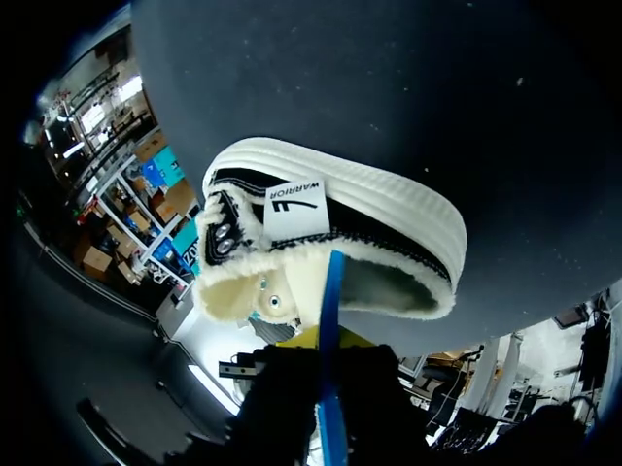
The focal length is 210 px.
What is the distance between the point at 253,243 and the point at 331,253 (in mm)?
41

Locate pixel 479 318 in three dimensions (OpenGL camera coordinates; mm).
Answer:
(156, -71, -152)

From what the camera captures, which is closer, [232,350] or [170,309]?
[232,350]

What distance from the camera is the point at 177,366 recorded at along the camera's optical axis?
9.401 feet

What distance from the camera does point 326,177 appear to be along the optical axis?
11.2 centimetres

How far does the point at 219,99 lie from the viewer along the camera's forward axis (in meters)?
0.14

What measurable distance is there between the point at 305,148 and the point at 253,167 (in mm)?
40

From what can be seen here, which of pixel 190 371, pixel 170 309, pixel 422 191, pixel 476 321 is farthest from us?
pixel 170 309

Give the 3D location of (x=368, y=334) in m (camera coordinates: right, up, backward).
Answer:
(0.107, -0.206, -0.450)

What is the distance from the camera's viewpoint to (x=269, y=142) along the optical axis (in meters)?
0.14

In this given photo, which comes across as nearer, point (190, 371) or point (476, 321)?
point (476, 321)

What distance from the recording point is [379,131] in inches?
3.70

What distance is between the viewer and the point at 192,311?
3482 mm

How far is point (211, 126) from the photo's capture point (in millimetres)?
179

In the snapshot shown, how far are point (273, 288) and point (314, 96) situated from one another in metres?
0.14

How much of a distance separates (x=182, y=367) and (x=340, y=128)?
472.7cm

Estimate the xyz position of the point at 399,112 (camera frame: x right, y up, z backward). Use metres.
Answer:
(0.037, 0.066, -0.078)

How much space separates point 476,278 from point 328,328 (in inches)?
4.73

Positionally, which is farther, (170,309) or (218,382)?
(170,309)

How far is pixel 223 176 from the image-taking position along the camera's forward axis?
14.4cm

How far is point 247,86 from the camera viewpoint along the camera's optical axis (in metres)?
0.11

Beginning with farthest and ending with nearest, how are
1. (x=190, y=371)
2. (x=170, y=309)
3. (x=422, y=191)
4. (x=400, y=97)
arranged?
(x=170, y=309), (x=190, y=371), (x=422, y=191), (x=400, y=97)

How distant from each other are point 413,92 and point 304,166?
3.08 inches
